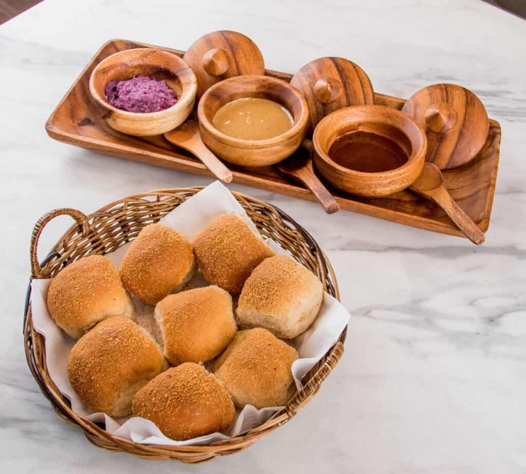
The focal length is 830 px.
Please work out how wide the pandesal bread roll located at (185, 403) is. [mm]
Roughly 68 mm.

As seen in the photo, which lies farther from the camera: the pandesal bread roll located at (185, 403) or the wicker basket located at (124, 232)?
The farther one is the wicker basket.

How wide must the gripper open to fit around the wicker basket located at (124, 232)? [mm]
My estimate is 254 mm.

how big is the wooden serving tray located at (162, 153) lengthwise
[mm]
413 mm or so.

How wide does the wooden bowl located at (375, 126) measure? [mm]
Around 99 mm, I'd say.

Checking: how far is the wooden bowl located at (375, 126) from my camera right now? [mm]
I'd say 766 mm.

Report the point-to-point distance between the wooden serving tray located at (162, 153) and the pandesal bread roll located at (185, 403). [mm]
Best guess: 302 mm.

